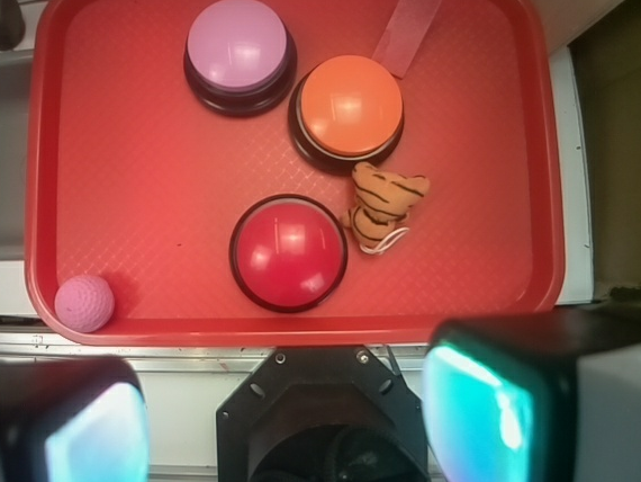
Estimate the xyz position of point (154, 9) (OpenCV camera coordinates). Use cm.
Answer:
(-15.8, -22.3, 33.4)

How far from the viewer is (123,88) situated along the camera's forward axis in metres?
0.326

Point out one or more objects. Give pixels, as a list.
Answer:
- red-topped button (289, 253)
- orange-topped button (348, 106)
- red tray (149, 185)
- small pale pink ball (83, 304)
- pink button (238, 50)
- striped tan plush toy (384, 205)

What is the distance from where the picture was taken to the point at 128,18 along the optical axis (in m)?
0.331

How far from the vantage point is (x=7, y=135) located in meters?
0.322

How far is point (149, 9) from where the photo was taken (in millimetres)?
334

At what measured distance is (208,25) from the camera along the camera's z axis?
0.295m

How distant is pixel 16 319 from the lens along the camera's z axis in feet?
1.038

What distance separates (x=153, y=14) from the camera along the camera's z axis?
0.334 m

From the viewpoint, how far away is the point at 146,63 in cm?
33.0

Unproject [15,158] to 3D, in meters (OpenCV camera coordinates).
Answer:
(-0.295, -0.081, 0.322)
